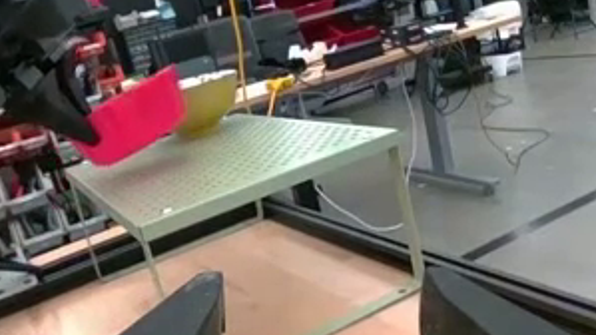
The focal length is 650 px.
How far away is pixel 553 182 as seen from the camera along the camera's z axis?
8.976 feet

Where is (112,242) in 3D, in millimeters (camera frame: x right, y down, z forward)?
(-225, 91, 770)

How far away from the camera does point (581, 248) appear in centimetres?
218.8

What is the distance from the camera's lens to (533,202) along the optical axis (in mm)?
2595

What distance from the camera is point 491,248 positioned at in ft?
7.681

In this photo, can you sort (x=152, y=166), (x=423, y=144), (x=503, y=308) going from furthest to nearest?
(x=423, y=144), (x=152, y=166), (x=503, y=308)

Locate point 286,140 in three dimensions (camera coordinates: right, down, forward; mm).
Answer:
(-11, -23, 568)

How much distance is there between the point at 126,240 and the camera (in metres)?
0.777

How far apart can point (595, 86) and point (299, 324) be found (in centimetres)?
379.7

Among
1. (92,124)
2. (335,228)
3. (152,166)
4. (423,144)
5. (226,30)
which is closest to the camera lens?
(92,124)

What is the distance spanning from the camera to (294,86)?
2.304 metres

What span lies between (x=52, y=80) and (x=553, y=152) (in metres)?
2.899

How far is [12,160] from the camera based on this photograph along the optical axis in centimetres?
214.9

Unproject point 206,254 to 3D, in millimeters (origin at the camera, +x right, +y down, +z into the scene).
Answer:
(-105, 98, 729)

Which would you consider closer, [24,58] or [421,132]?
[24,58]

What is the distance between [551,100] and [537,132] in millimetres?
550

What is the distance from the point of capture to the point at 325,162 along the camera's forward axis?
48.3 cm

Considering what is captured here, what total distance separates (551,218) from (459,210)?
0.377 metres

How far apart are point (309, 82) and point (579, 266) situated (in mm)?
1072

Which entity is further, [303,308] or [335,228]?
[335,228]

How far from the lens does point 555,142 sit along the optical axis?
3.167m

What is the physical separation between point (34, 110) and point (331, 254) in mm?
315

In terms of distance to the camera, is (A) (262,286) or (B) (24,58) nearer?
(B) (24,58)
